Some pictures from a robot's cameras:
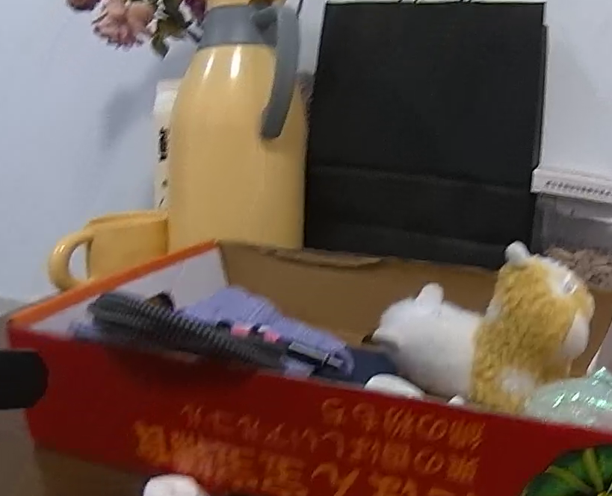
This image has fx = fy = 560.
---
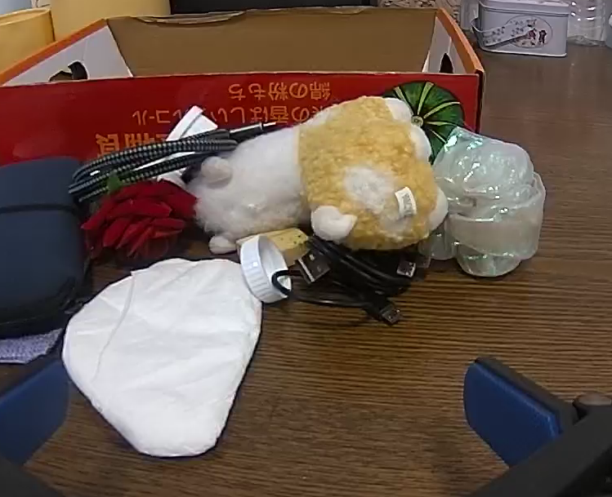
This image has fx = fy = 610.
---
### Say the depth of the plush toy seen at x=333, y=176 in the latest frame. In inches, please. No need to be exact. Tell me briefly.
About 9 in.

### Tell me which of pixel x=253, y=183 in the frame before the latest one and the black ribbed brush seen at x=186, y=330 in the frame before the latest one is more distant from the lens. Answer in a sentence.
Pixel x=253, y=183 in the frame before the latest one lies farther out.

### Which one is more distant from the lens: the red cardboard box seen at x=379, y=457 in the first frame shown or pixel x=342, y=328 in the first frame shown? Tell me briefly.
pixel x=342, y=328 in the first frame shown

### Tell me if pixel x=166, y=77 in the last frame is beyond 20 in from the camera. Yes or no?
No.

